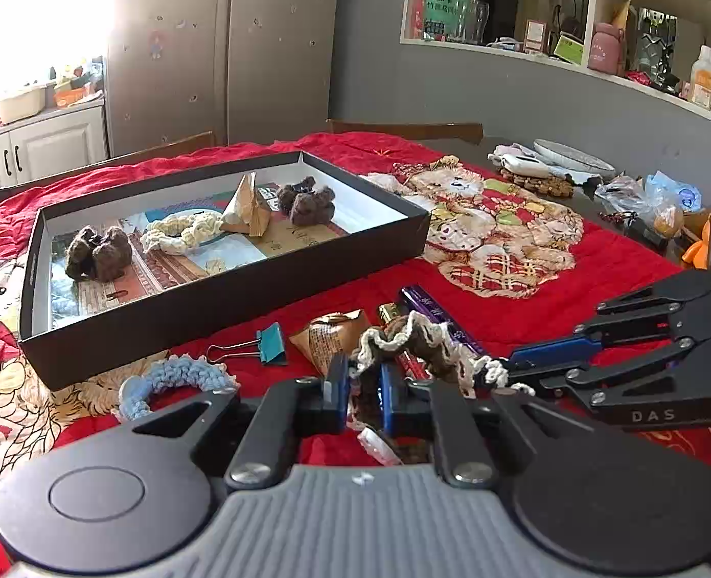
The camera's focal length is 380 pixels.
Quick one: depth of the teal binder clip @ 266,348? Approx. 22.4 centimetres
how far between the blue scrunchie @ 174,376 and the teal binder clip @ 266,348 Approx. 5.9 centimetres
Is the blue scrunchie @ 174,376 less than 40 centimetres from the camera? Yes
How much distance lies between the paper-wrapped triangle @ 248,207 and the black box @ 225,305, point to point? Approx. 11.5 centimetres
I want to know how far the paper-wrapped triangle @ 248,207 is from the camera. Approx. 31.4 centimetres
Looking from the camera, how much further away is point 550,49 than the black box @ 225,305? Approx. 65.8 centimetres
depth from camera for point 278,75 Approx. 131.4 centimetres
